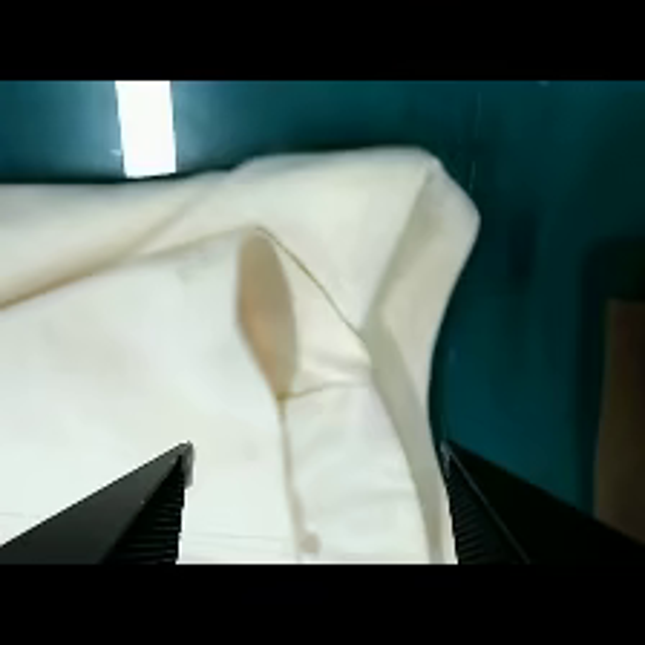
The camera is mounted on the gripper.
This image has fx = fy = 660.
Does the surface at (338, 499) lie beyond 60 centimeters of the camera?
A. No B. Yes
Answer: A. No
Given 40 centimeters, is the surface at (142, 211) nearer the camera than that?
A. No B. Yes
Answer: B. Yes
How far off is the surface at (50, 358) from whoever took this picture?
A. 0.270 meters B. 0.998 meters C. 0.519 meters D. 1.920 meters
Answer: A. 0.270 meters
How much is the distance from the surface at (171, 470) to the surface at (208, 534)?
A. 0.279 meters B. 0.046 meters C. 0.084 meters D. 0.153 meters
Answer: D. 0.153 meters
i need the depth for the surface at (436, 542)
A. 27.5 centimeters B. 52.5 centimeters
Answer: A. 27.5 centimeters
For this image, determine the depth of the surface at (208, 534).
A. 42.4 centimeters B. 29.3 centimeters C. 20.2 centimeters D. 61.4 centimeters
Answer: B. 29.3 centimeters
